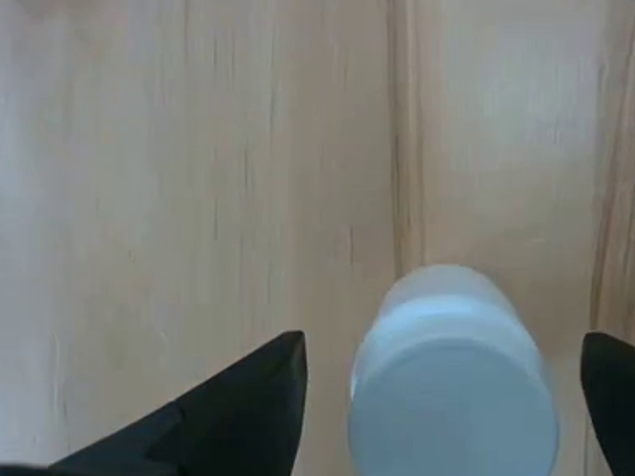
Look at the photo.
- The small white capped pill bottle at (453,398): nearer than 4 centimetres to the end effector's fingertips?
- yes
